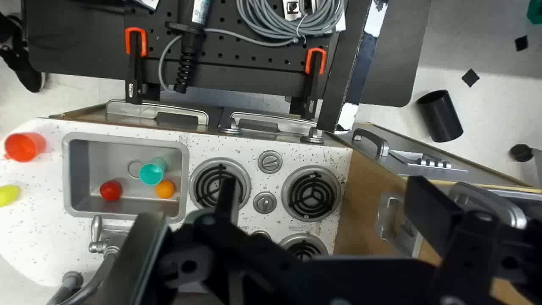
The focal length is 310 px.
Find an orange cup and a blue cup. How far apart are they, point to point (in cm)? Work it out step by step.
Orange cup: at (25, 143), depth ≈ 58.1 cm
Blue cup: at (153, 170), depth ≈ 64.2 cm
Difference across the image ≈ 22.3 cm
Depth difference = 64.2 - 58.1 = 6.1 cm
Total distance = √(difference across the image² + depth difference²) = √(22.3² + 6.1²) = 23.1 cm
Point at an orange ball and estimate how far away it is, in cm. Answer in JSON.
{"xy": [166, 187], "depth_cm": 69.2}
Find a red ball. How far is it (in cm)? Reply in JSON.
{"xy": [110, 189], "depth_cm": 68.4}
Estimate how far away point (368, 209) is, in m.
0.57
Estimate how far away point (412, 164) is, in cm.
58.9
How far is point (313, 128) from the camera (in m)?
0.72
